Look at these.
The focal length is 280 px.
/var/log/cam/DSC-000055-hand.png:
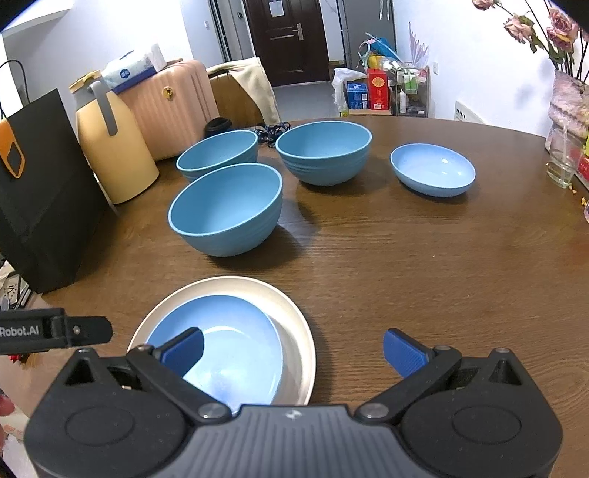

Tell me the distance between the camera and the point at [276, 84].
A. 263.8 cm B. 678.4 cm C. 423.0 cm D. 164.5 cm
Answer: C
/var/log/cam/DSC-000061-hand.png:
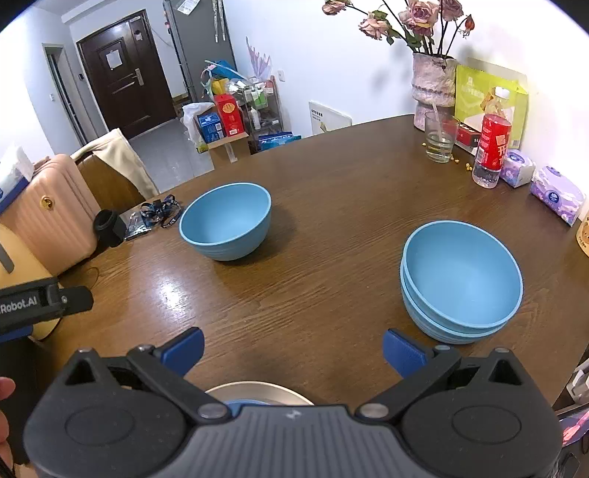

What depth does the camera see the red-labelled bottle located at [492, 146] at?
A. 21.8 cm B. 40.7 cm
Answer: B
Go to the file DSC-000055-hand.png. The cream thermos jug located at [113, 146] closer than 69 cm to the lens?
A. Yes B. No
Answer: A
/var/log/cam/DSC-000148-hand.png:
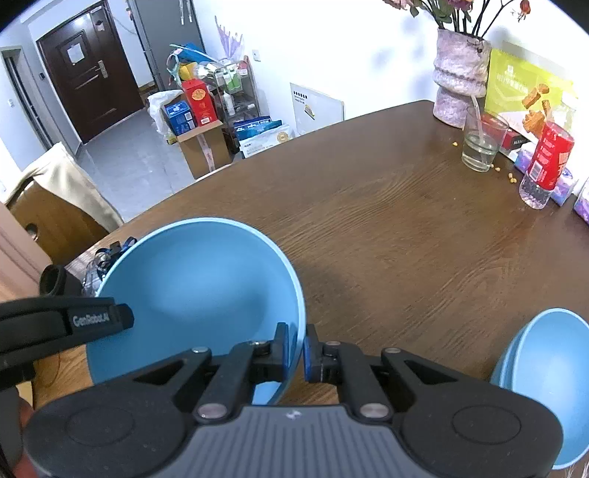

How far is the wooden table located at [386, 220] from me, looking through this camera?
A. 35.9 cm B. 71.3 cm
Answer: A
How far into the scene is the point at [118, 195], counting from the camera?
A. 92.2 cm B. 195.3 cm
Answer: B
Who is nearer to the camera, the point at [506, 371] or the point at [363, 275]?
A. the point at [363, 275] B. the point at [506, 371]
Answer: B
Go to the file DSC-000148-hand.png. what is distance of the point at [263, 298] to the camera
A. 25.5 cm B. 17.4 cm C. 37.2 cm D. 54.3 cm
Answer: B
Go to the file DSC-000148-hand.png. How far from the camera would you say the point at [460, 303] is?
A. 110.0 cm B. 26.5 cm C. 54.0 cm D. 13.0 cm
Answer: B
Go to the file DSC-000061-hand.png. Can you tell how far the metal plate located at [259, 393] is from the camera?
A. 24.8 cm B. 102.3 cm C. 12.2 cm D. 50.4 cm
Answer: A
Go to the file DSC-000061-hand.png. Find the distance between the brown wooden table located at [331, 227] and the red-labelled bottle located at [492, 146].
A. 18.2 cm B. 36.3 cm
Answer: B
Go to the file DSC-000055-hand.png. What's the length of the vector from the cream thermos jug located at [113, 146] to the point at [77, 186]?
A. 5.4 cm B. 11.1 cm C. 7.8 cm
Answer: B
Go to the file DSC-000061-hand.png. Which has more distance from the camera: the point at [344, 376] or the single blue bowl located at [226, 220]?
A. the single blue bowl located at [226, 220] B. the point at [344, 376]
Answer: A
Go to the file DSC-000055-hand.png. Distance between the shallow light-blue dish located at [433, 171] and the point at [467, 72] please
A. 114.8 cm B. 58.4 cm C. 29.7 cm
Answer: A
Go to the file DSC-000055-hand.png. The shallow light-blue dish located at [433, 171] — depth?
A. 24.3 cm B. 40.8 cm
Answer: B
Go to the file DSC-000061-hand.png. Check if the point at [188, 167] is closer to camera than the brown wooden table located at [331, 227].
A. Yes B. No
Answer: B
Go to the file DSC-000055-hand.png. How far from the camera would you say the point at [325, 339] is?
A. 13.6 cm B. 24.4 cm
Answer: B
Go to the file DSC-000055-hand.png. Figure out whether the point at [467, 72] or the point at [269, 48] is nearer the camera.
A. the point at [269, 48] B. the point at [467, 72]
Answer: B
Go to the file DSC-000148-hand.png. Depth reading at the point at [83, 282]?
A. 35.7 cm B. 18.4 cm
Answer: A
